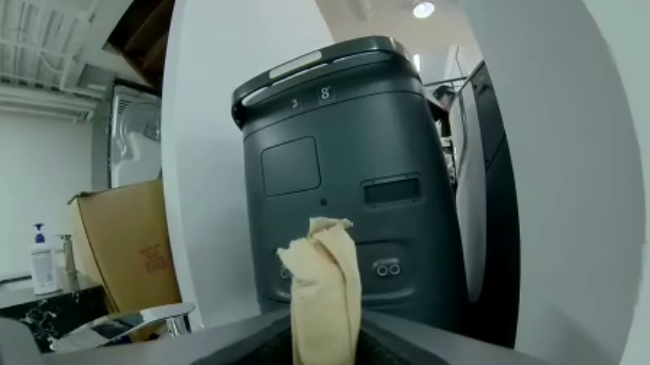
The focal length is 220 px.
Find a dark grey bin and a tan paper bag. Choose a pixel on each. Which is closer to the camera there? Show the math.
Dark grey bin: at (346, 193), depth ~ 46.3 cm
Tan paper bag: at (326, 336), depth ~ 8.3 cm
Compare the depths: 8.3 < 46.3
Closer: tan paper bag
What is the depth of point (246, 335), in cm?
7.8
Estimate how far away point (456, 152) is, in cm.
74.4
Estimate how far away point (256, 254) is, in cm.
59.4
